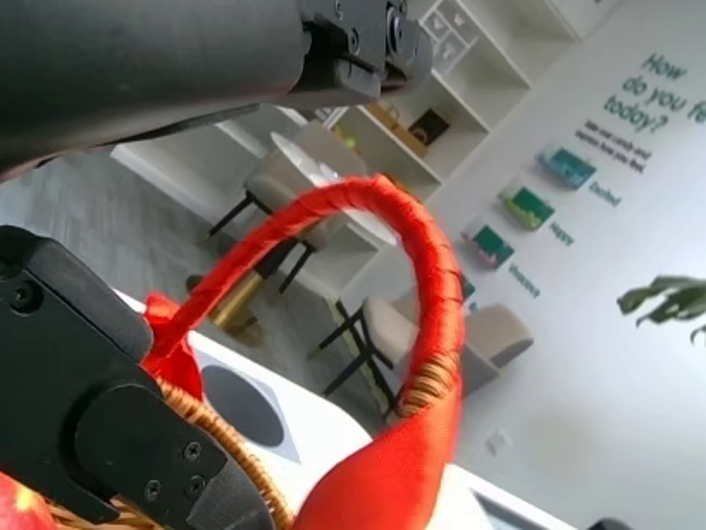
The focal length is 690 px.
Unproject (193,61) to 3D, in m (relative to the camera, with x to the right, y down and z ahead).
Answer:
(-0.018, -0.023, 0.077)

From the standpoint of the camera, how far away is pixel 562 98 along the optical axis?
3791mm

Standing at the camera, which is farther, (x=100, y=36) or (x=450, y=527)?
(x=450, y=527)

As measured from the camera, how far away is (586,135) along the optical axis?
355.6 cm

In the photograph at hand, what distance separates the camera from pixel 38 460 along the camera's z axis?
3.41 inches

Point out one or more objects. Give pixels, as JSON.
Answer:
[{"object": "red handle", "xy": [426, 286]}]

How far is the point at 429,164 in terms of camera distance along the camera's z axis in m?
4.27

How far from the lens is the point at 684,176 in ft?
10.02

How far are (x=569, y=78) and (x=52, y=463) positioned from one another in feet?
13.30

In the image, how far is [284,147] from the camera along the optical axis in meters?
3.01

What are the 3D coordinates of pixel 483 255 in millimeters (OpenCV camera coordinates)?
(680, -50, 3686)

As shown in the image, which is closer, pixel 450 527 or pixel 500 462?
pixel 450 527

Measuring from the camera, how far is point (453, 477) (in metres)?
0.73

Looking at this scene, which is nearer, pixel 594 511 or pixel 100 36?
pixel 100 36

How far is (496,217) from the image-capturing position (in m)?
3.74

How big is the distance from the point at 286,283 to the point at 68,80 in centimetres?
366.1

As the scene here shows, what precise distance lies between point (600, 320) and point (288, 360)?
1.36 m

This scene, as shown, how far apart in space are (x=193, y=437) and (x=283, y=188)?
3.11m
